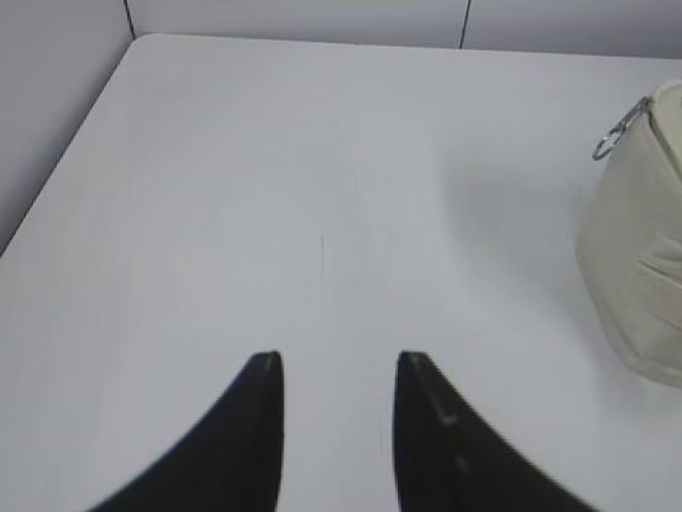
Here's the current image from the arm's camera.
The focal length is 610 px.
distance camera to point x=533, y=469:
81 millimetres
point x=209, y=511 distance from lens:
68 millimetres
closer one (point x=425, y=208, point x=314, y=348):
point x=314, y=348
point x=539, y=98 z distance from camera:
627 millimetres
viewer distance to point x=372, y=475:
363 millimetres
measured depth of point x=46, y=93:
534 millimetres
